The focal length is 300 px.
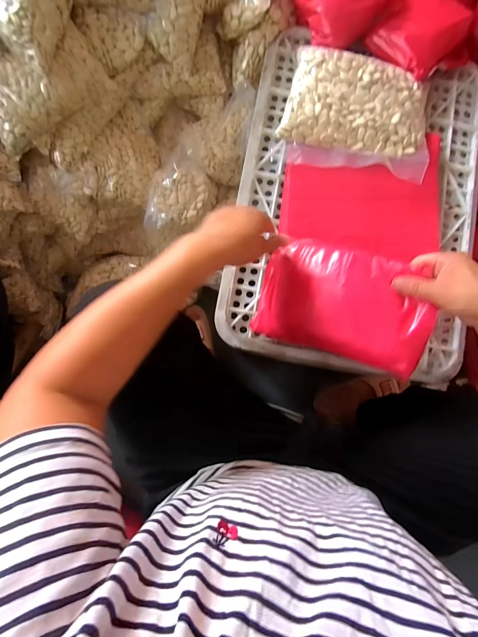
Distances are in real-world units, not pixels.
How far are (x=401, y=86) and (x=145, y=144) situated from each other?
48.5cm

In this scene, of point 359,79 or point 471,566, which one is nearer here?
point 471,566

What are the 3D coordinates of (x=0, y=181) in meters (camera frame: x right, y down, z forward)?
(-0.458, -0.263, 0.579)

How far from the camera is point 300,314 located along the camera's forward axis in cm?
42.3

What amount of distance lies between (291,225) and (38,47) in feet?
1.608

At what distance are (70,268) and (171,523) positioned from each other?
28.10 inches

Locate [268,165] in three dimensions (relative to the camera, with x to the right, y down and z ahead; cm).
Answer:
(5.2, -26.8, 52.8)

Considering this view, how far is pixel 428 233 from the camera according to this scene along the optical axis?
1.605 feet

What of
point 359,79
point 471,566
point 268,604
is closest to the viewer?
point 268,604

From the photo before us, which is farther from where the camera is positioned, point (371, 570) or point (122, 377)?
point (122, 377)

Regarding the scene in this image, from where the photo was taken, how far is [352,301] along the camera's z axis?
0.389 meters

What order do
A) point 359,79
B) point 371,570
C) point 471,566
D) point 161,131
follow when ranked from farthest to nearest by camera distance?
point 161,131 > point 359,79 > point 471,566 > point 371,570

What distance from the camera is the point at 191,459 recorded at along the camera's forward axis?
60.2 cm

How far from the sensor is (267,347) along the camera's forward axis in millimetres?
491

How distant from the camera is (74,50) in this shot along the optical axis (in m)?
0.514

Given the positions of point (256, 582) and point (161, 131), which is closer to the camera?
point (256, 582)

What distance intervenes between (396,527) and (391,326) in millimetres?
212

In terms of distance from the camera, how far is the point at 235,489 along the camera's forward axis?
0.941 feet

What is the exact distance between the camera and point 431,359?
1.624ft

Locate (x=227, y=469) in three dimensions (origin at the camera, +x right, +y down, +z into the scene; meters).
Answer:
(-0.014, 0.191, 0.380)

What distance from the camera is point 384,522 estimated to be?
10.78 inches

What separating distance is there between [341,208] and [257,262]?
164 mm

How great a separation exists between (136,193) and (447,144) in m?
0.594
